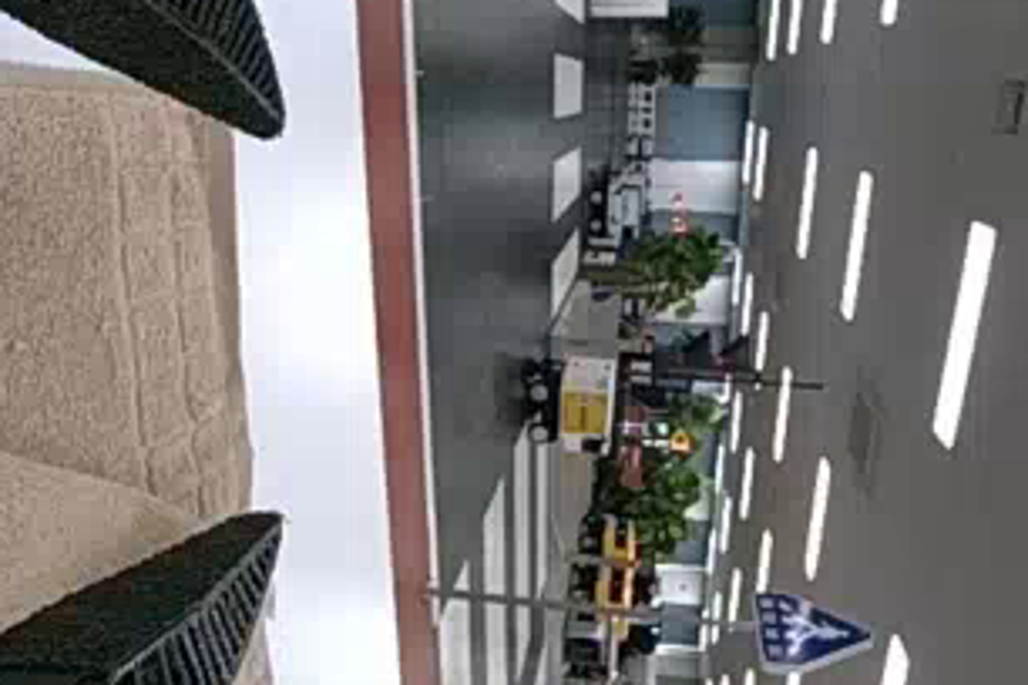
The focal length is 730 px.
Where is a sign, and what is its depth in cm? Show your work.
Location: (807, 639)
Opposite edges: (760, 632), (868, 632)
Size in the image = 868 − 760 = 108 px
Actual size ≈ 47.7 cm
Depth = focal length × actual size / size in the image = 730 × 47.7 / 108 = 322.4 cm
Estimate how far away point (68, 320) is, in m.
0.260
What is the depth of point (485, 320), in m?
4.448
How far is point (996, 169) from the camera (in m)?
3.718
